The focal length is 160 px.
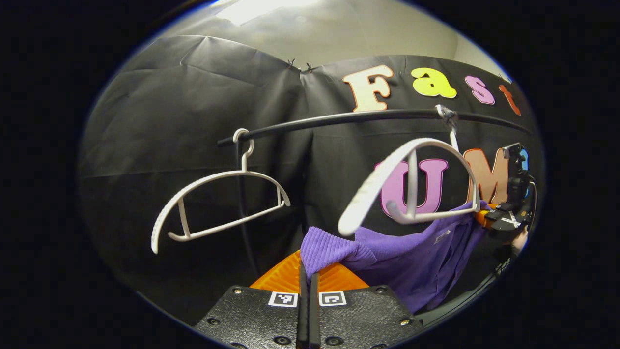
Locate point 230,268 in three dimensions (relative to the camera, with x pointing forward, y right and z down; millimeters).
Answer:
(355, -246, 325)

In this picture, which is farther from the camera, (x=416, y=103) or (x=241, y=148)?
(x=416, y=103)

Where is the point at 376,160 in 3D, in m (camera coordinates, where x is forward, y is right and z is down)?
(0.596, 0.271, -0.065)

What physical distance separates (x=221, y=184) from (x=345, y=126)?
57.5 cm

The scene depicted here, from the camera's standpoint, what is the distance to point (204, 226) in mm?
306

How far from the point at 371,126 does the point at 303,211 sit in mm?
534

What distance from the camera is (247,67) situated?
1.550ft

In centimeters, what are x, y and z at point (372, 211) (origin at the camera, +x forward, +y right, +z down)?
(59.3, 25.5, 17.0)

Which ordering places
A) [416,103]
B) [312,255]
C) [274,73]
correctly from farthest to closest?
1. [274,73]
2. [416,103]
3. [312,255]

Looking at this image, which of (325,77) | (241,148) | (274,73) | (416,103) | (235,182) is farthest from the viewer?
(325,77)

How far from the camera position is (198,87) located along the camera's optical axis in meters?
0.304

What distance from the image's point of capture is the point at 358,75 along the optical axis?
647 mm

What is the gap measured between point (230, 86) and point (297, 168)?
0.464 meters

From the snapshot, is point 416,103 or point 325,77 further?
point 325,77

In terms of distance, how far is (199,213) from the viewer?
0.300 metres

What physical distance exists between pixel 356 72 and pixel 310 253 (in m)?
0.931

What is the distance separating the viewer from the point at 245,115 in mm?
459

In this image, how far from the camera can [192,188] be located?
0.493ft

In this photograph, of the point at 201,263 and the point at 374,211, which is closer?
the point at 201,263

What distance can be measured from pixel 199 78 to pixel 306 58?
865mm

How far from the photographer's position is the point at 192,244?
0.285 meters

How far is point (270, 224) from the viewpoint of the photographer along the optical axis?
1.710 feet

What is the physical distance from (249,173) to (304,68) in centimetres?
100.6
